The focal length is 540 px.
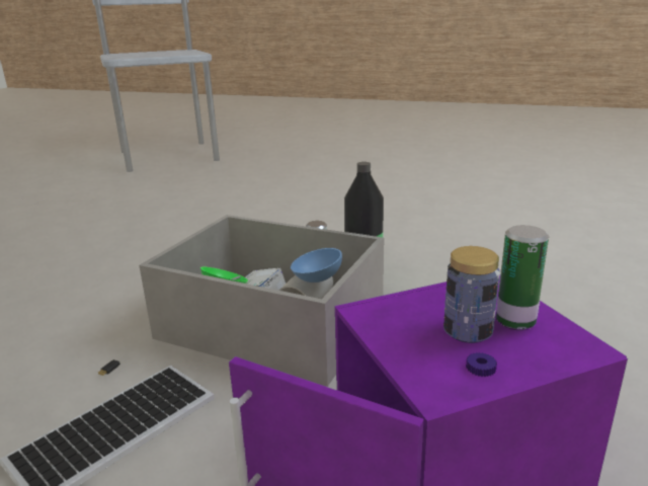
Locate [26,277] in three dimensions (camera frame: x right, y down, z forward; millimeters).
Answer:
(-773, 91, 1395)

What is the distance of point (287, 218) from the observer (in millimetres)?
1744

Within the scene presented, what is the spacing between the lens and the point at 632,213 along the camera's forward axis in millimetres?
1697

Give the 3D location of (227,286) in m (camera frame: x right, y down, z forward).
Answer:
(-0.174, 0.078, 0.968)

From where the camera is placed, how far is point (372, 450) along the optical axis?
1.984 ft

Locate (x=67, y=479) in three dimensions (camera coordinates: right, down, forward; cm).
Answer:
(-36.5, 33.6, 76.2)

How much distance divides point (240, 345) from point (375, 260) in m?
0.320

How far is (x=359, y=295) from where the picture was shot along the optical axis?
1047 millimetres

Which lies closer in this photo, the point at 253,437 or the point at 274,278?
the point at 253,437

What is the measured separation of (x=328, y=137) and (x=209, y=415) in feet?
6.998

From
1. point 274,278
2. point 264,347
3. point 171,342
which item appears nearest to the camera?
point 264,347

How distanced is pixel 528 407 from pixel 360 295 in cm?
47.2

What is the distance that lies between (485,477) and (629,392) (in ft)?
1.431

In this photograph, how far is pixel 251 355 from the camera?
100.9 centimetres

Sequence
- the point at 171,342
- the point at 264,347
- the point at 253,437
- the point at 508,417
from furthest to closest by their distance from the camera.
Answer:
the point at 171,342, the point at 264,347, the point at 253,437, the point at 508,417

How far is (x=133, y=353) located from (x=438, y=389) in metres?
0.686

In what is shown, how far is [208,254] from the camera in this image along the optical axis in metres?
1.231

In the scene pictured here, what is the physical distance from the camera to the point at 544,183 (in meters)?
2.000

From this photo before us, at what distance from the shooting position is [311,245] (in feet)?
3.971

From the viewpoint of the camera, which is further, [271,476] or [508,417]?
[271,476]

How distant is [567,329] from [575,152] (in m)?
1.942

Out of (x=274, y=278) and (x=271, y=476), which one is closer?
(x=271, y=476)

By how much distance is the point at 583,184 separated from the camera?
1975 millimetres
